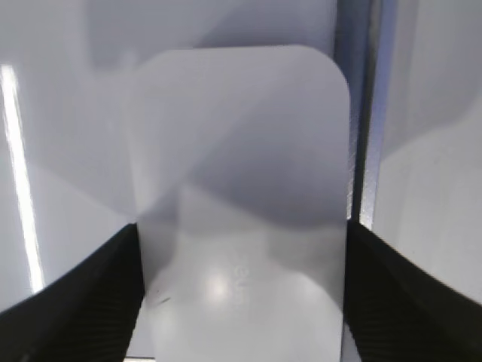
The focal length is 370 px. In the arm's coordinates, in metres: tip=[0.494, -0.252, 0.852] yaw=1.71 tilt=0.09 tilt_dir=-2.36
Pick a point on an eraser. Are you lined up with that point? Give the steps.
Eraser: at (242, 151)
Going straight down, the gripper lands at: (239, 244)
Offset right in the image ≈ 0.001 m
Offset up in the image ≈ 0.034 m
Image right, in the arm's axes = (cos(yaw), sin(yaw)) = (cos(1.71), sin(1.71)) = (-0.139, 0.990)
Image up, in the arm's axes = (-sin(yaw), cos(yaw)) = (-0.990, -0.139)
Move = offset right × image right + offset up × image up = 0.001 × (-0.139, 0.990) + 0.034 × (-0.990, -0.139) = (-0.034, -0.004) m
Target = tip + move = (0.494, -0.252) + (-0.034, -0.004) = (0.460, -0.256) m
Distance to move = √((-0.034)² + (-0.004)²) = 0.034 m
Lined up (within 0.02 m)? 0.034 ≥ 0.02, so no
